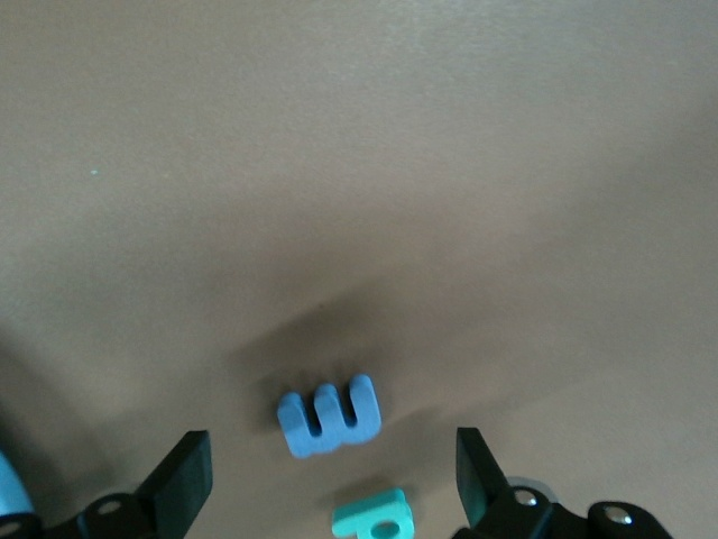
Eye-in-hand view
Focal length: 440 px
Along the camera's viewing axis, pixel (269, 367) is 160 millimeters out.
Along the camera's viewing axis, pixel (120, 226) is 142 millimeters out.
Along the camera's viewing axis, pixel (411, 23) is 132 millimeters out.
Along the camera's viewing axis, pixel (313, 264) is 150 millimeters out.
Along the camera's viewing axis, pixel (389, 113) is 139 millimeters out.
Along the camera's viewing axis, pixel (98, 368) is 154 millimeters out.
